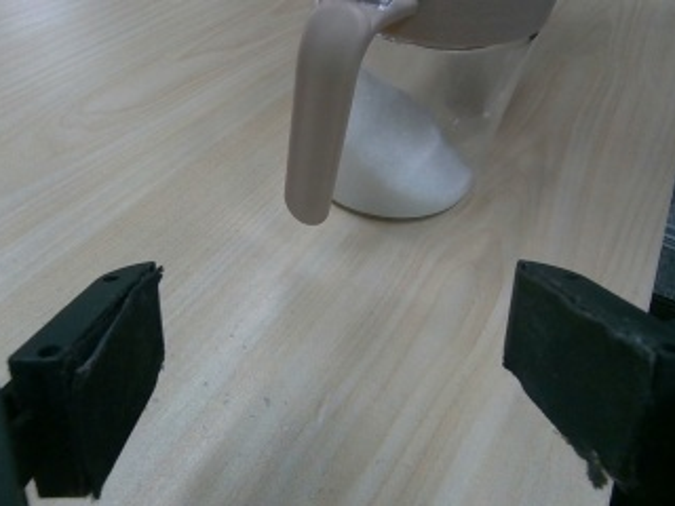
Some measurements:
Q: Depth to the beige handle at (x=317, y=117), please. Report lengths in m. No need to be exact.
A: Its depth is about 0.13 m.
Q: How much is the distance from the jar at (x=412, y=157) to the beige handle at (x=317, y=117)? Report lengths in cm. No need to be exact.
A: Straight line: 6 cm.
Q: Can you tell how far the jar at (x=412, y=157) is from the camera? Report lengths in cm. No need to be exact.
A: About 18 cm from the camera.
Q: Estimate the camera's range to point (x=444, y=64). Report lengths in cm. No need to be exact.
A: About 15 cm.
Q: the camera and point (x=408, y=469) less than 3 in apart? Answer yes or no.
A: no
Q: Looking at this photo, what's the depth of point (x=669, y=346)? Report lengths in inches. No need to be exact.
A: It's 3 in away.
